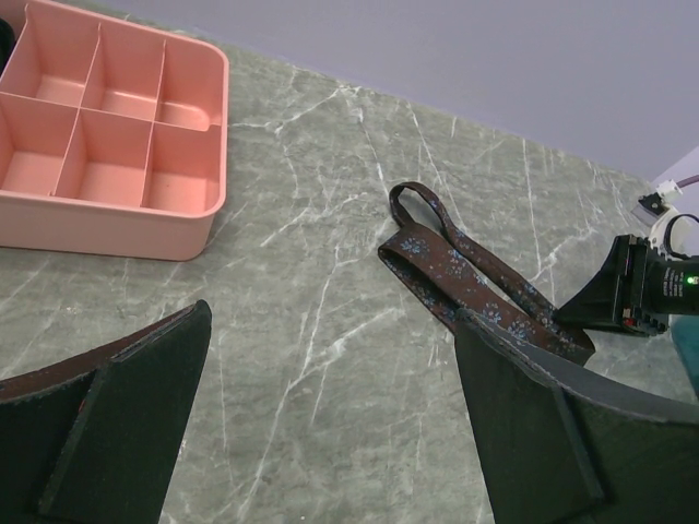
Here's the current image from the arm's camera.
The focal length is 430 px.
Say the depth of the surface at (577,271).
Around 62.7 centimetres

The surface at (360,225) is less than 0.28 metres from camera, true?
No

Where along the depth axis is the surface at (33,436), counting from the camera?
Around 6.7 centimetres

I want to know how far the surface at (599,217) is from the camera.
Around 73.4 centimetres

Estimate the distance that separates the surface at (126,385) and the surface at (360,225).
Around 43.0 centimetres

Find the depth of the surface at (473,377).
Around 12.7 centimetres

